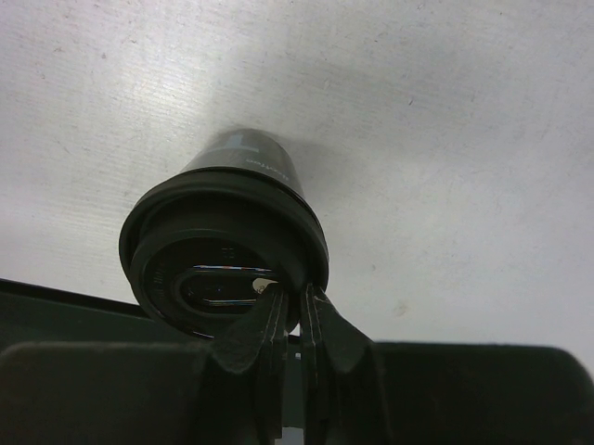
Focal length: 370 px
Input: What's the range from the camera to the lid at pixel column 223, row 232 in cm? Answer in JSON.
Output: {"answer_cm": 12.5}
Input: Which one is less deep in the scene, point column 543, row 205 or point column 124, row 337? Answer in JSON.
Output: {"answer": "point column 543, row 205"}
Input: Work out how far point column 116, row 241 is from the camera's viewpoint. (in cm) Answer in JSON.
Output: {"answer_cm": 27.6}
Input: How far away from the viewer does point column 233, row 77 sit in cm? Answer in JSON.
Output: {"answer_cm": 21.5}
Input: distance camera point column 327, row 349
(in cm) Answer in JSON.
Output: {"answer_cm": 7.2}
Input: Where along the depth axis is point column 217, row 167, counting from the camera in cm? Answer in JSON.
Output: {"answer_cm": 14.5}
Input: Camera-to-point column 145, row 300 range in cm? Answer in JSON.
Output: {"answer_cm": 15.1}
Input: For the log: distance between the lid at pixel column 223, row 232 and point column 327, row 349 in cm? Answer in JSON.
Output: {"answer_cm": 6.5}
